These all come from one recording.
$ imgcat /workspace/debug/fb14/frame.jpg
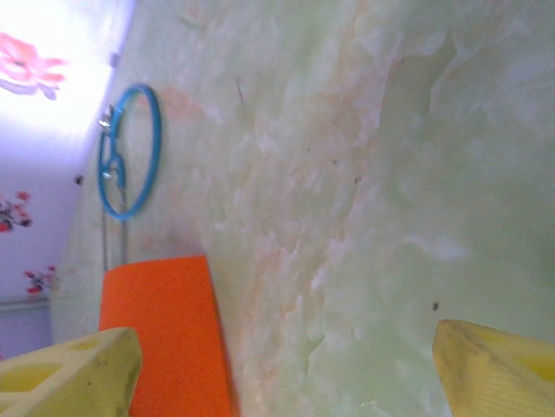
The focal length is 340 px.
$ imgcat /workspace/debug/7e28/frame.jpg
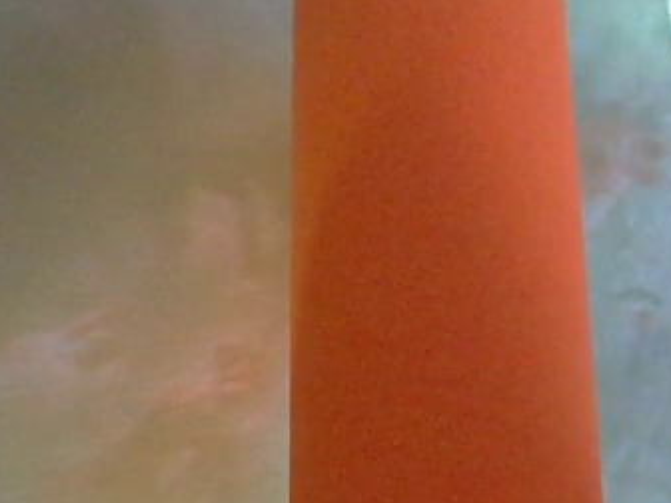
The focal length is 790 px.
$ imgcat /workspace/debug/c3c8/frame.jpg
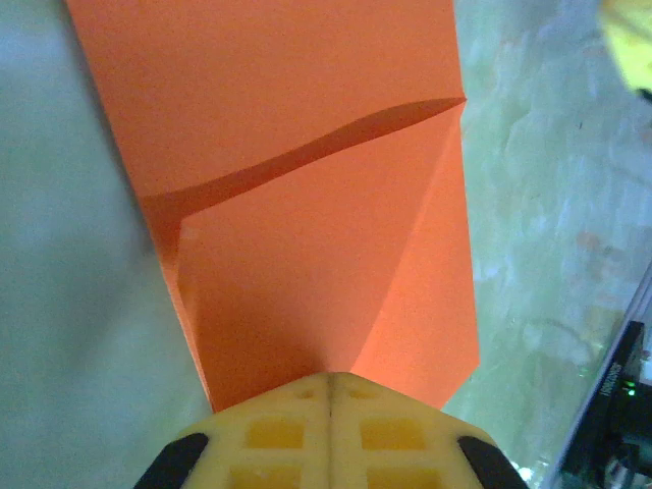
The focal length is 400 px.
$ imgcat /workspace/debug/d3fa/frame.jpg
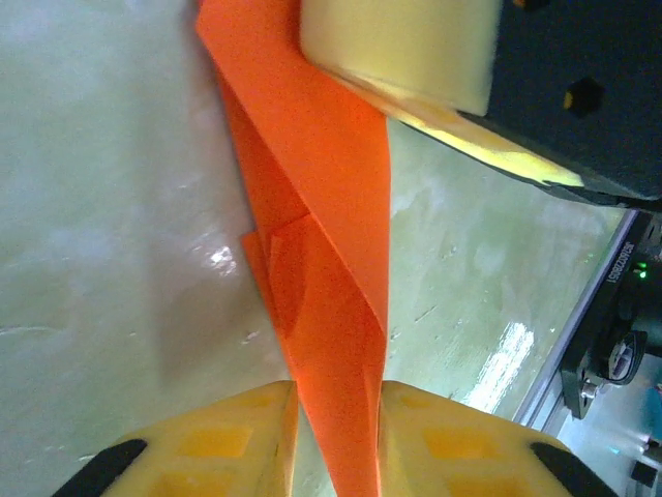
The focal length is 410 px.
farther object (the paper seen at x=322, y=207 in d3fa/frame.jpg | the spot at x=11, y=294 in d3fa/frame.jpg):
paper seen at x=322, y=207 in d3fa/frame.jpg
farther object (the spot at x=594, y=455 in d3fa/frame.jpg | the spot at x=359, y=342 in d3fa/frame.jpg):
spot at x=594, y=455 in d3fa/frame.jpg
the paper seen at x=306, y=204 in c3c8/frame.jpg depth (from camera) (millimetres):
85
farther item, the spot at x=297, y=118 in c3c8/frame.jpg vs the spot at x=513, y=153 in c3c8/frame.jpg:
spot at x=513, y=153 in c3c8/frame.jpg
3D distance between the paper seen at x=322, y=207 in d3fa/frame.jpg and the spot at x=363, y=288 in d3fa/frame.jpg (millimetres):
22
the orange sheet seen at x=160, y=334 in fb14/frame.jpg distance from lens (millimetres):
239
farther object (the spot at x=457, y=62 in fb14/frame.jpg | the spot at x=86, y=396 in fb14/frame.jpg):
spot at x=457, y=62 in fb14/frame.jpg
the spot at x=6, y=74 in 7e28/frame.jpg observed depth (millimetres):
118
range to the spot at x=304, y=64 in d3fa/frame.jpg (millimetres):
82
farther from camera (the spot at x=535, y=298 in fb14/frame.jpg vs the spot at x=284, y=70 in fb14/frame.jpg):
spot at x=284, y=70 in fb14/frame.jpg
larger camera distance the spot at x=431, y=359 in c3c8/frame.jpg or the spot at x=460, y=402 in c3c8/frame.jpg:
spot at x=460, y=402 in c3c8/frame.jpg
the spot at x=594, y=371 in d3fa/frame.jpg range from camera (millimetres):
282
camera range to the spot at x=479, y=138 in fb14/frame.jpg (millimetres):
138
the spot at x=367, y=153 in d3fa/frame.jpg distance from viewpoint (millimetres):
98
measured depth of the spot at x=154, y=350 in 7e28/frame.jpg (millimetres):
139
